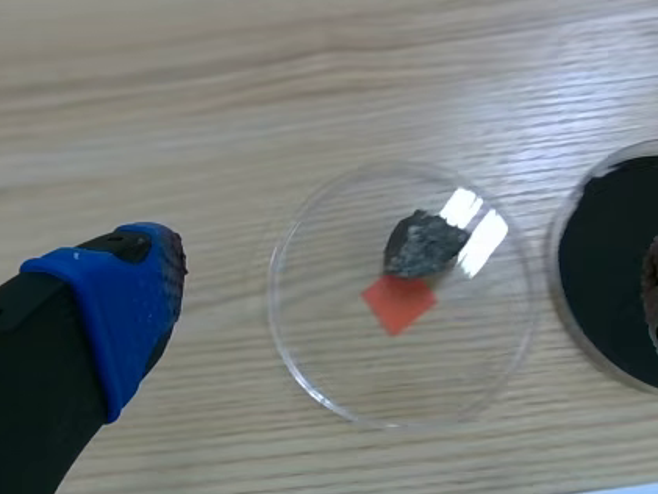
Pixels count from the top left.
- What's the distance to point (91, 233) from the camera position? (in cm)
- 23.5 cm
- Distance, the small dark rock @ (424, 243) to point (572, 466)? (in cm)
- 8.9 cm
